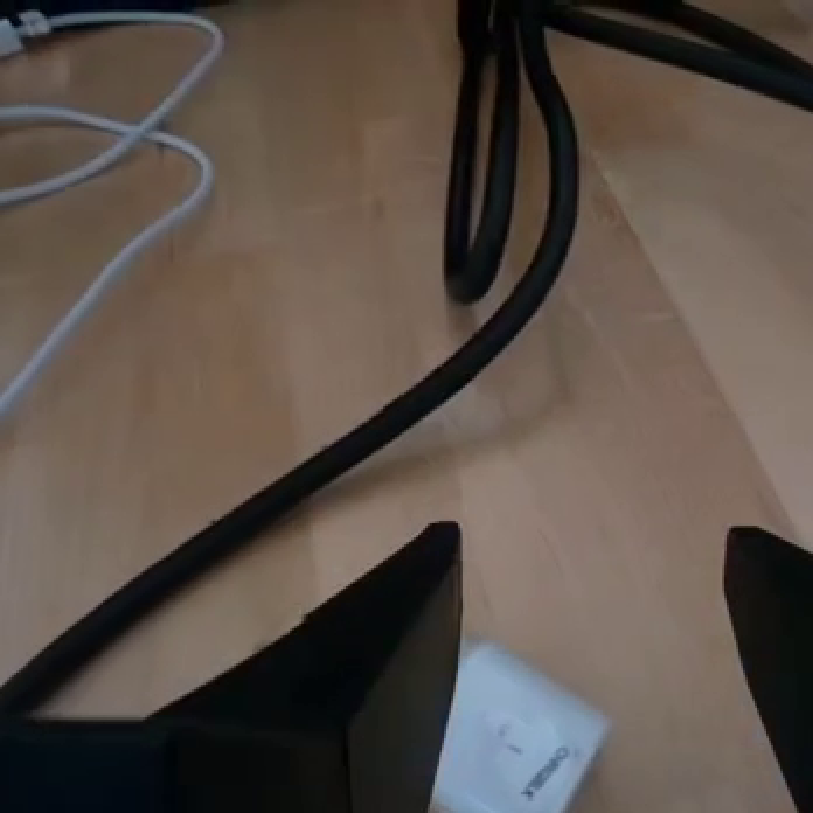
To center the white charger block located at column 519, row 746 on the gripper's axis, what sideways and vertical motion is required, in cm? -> left: 1.0, down: 5.4
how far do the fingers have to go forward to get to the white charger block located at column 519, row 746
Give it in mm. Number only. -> 22
